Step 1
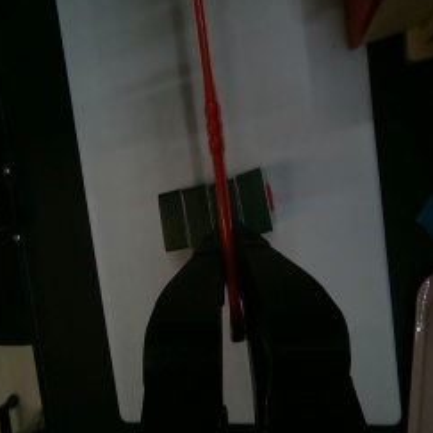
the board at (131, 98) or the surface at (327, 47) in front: The surface at (327, 47)
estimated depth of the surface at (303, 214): 23.3 cm
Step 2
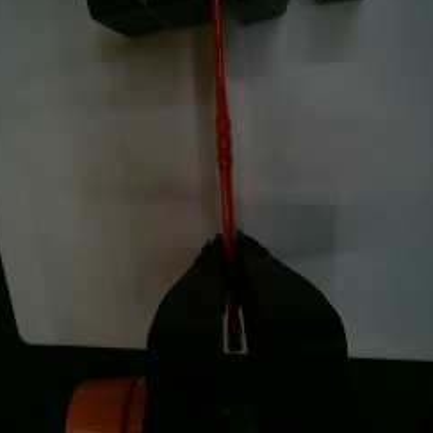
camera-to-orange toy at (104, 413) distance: 17.4 cm
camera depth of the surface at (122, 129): 15.3 cm
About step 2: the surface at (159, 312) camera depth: 8.2 cm
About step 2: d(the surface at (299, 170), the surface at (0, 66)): 17.0 cm
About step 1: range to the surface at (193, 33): 24.1 cm
